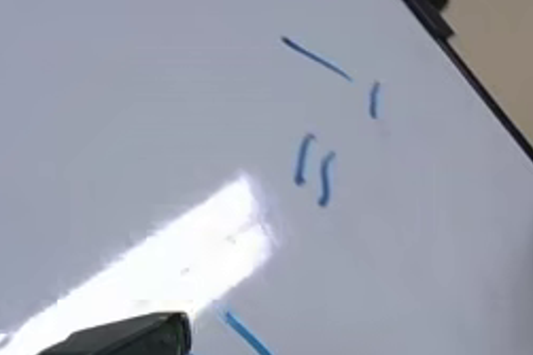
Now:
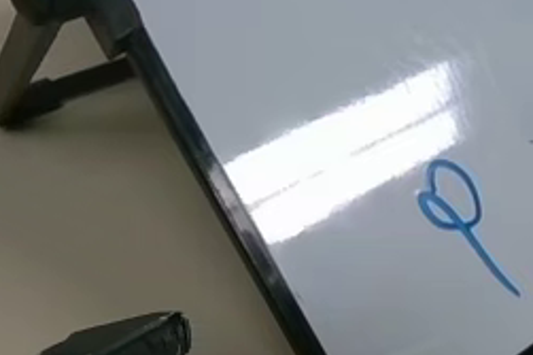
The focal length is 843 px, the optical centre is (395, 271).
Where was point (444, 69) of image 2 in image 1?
out of view
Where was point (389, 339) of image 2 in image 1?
out of view
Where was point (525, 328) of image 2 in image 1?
out of view
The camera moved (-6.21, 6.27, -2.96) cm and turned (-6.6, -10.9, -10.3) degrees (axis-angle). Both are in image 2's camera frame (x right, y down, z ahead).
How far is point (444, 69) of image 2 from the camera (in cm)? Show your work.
In image 1: out of view, so can't triangulate
Estimated depth ≈ 21.0 cm
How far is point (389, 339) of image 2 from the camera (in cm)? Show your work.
In image 1: out of view, so can't triangulate
Estimated depth ≈ 18.8 cm
